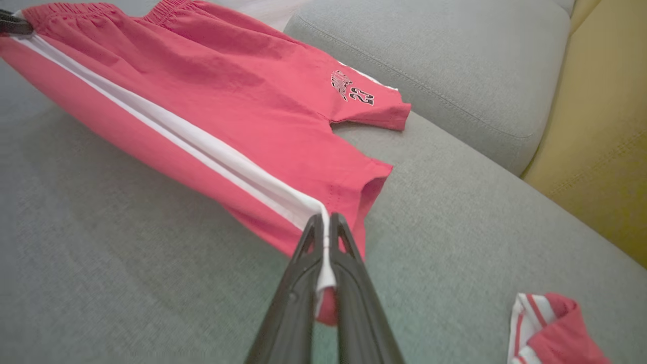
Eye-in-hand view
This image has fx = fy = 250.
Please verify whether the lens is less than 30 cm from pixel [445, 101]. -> no
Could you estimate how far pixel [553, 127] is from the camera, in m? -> roughly 0.445 m
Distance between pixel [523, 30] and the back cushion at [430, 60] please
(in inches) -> roughly 15.5 in
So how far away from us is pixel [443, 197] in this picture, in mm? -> roughly 231 mm
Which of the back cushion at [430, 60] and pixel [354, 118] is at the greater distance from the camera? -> the back cushion at [430, 60]
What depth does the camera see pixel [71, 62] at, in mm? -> roughly 159 mm
